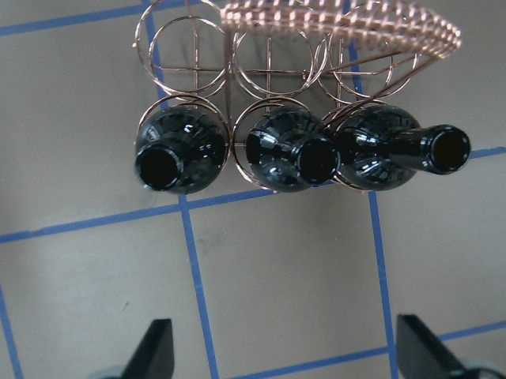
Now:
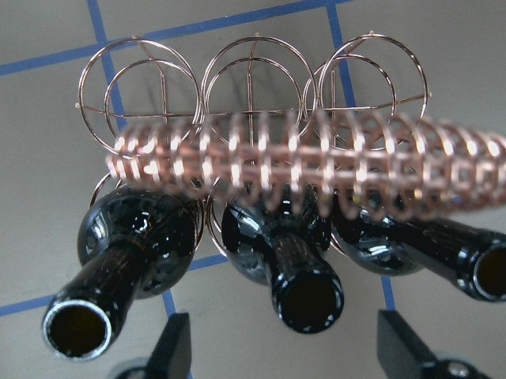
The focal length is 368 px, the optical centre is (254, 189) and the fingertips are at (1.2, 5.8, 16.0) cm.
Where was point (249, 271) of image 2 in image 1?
[269, 178]
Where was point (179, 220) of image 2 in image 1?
[214, 137]
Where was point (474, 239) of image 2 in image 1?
[430, 131]
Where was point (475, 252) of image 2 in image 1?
[431, 138]
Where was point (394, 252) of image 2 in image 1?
[382, 164]
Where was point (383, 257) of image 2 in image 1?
[374, 172]
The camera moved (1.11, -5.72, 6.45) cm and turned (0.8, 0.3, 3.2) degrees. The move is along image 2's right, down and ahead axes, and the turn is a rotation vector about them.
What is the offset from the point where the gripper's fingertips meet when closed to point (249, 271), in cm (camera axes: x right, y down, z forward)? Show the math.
Same point in image 1: (269, 178)
Lens distortion: small
Without the rotation = (269, 178) rotated by (-0.8, -0.3, -3.2) degrees = (267, 182)
Parallax in y = 182 - 271 = -89 px
Pixels from centre = 182 - 189 = -7 px
Depth = (focal length * move down - pixels from centre * move ahead) / parallax = (368 * (-5.72) - (-7) * 6.45) / (-89) = (-2104.96 - (-45.15)) / (-89) = -2059.81 / (-89) = 23.1 cm
Right of the camera = (x - centre x) * depth / focal length = (249 - 254) * 23.1 / 368 = -0.3 cm
Down from the camera = (y - centre y) * depth / focal length = (271 - 189) * 23.1 / 368 = 5.1 cm
From the fingertips = (right, down, depth) - fingertips = (-0.3, 5.1, 23.1) - (1.2, 5.8, 16.0) = (-1.5, -0.7, 7.1) cm
Between the fingers? no
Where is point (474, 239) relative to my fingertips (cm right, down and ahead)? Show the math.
Same point in image 1: (430, 131)
Lens distortion: small
Without the rotation = (430, 131) rotated by (-0.8, -0.3, -3.2) degrees = (424, 127)
Parallax in y = 127 - 239 = -112 px
Pixels from centre = 127 - 189 = -62 px
Depth = (focal length * move down - pixels from centre * move ahead) / parallax = (368 * (-5.72) - (-62) * 6.45) / (-112) = (-2104.96 - (-399.9)) / (-112) = -1705.06 / (-112) = 15.2 cm
Right of the camera = (x - centre x) * depth / focal length = (474 - 254) * 15.2 / 368 = 9.1 cm
Down from the camera = (y - centre y) * depth / focal length = (239 - 189) * 15.2 / 368 = 2.1 cm
From the fingertips = (right, down, depth) - fingertips = (9.1, 2.1, 15.2) - (1.2, 5.8, 16.0) = (7.9, -3.7, -0.8) cm
Between the fingers? no
